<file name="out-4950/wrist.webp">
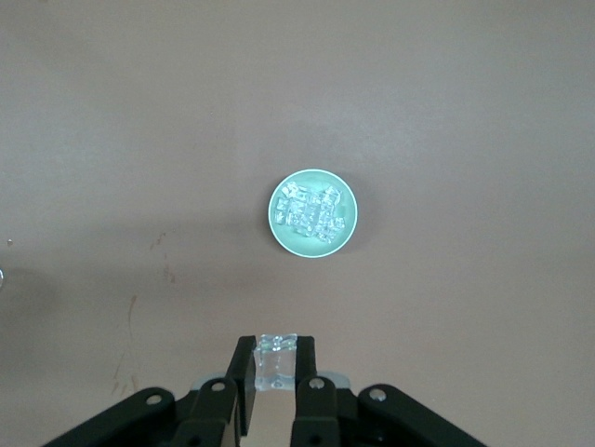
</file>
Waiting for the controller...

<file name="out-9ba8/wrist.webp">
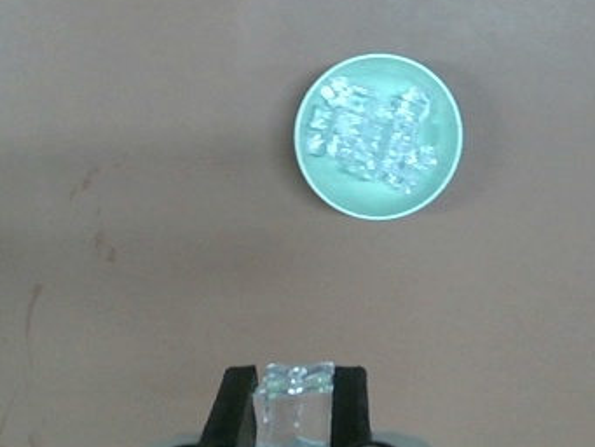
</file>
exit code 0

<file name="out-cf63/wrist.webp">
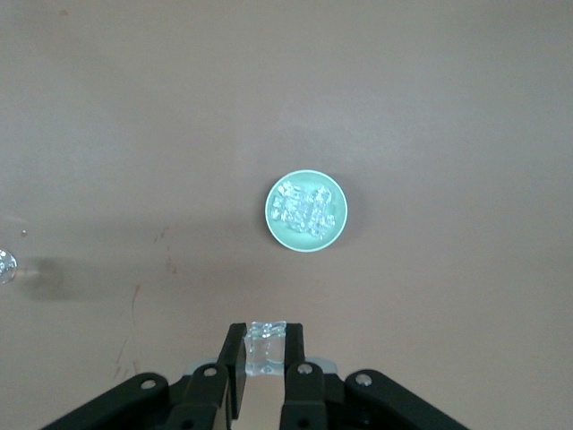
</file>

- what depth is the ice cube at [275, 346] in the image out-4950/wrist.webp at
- 151 mm
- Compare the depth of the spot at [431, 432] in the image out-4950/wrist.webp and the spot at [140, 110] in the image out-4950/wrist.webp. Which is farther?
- the spot at [140, 110] in the image out-4950/wrist.webp
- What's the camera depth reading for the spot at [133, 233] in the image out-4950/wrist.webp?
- 599 mm
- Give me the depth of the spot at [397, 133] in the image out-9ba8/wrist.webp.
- 563 mm
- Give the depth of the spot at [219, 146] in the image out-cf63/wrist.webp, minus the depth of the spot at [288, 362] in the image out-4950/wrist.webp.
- 459 mm
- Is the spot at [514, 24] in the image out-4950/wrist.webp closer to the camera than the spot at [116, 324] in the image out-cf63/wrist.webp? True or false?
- true
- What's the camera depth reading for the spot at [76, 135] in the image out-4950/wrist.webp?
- 576 mm
